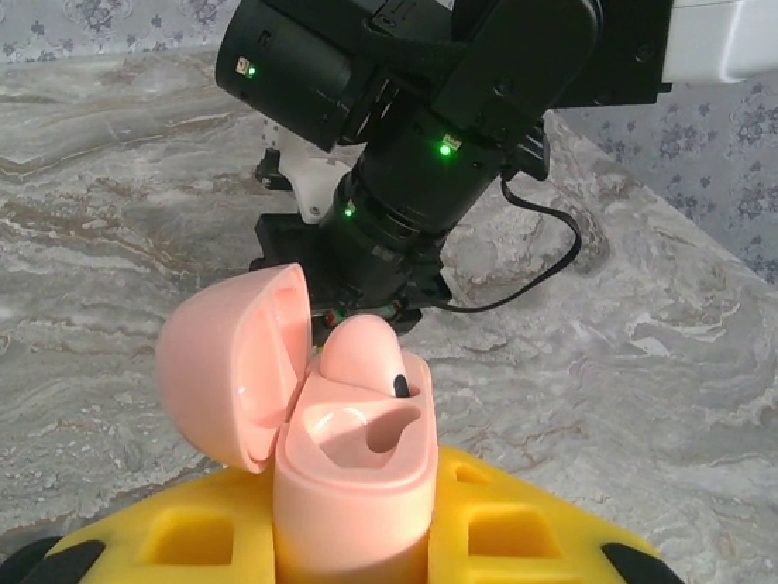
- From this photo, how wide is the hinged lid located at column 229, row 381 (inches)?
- 0.8 in
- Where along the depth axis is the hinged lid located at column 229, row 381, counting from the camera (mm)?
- 63 mm
